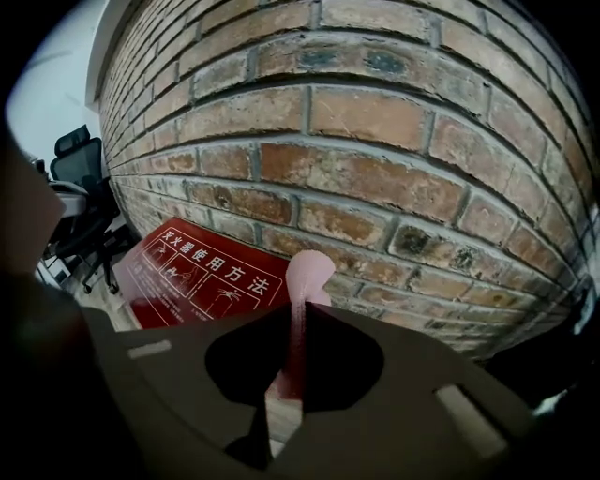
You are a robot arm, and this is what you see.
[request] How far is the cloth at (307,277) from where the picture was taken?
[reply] Close to 10.9 centimetres.
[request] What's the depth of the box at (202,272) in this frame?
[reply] 17.6 centimetres, roughly.
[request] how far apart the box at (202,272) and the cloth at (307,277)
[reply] I get 16.3 centimetres.
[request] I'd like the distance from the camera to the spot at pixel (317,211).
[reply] 17.0 centimetres.
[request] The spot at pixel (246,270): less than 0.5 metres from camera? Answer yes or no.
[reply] yes
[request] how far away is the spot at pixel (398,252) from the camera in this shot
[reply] Roughly 15.9 centimetres.
